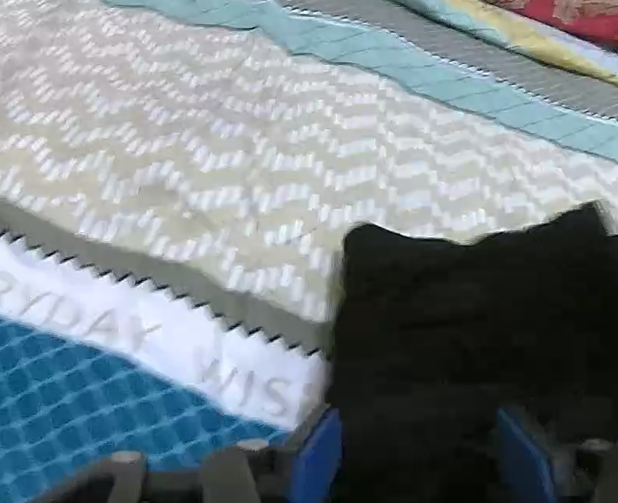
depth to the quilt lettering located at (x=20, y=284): 9 in
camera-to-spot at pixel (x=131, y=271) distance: 10 in
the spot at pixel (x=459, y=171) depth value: 15 in
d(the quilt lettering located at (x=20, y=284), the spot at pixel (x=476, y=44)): 20 in
